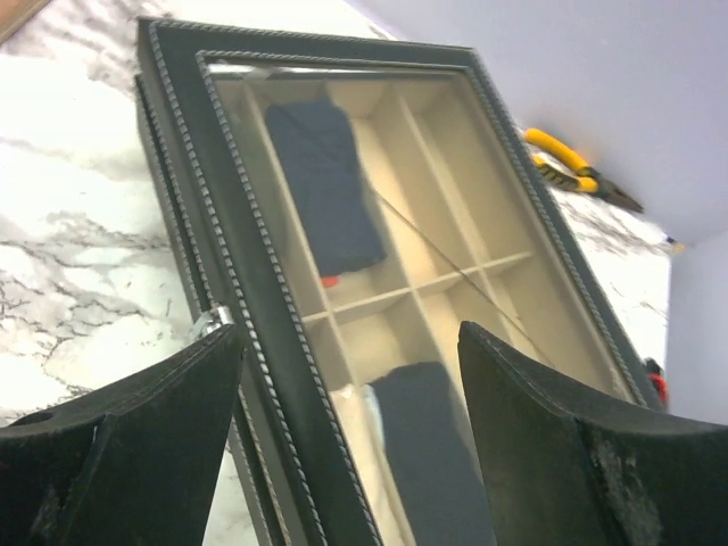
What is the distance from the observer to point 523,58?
1.382ft

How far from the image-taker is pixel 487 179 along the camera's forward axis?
0.344 metres

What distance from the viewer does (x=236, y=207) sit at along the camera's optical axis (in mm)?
206

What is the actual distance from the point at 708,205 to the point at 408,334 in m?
0.385

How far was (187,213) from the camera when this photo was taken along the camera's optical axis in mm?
205

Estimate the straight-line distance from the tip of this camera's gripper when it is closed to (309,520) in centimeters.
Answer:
7.7

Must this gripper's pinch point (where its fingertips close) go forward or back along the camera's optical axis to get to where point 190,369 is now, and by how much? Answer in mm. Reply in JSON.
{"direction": "back", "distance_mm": 43}

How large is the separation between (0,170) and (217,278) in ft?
0.572

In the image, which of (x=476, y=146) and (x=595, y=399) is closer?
(x=595, y=399)

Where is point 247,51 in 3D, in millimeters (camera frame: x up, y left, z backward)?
(126, 67, -250)

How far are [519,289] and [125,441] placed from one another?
0.314 metres

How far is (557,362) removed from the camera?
1.061 ft

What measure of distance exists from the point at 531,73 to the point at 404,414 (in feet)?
1.166

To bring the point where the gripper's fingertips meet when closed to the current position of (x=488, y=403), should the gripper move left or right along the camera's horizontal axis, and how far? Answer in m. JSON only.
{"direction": "right", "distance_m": 0.037}

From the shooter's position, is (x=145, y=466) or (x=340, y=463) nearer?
(x=145, y=466)

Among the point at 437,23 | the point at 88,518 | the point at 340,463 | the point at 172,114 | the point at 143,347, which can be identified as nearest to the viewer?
the point at 88,518

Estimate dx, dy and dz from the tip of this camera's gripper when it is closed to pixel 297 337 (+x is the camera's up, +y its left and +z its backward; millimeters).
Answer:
(-7, 24, -43)

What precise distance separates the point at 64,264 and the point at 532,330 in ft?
1.039

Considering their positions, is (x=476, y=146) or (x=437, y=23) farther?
(x=437, y=23)

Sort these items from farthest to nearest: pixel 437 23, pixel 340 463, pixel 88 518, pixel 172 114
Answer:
pixel 437 23
pixel 172 114
pixel 340 463
pixel 88 518

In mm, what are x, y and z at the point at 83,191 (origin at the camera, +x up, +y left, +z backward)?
(51, 174, -271)

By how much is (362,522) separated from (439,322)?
18.1 centimetres

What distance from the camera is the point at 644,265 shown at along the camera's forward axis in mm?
463

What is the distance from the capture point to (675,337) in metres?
0.442

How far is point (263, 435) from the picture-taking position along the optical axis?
183mm

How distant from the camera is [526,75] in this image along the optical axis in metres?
0.434

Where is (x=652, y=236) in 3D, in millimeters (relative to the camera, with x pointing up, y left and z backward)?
(43, -315, -488)
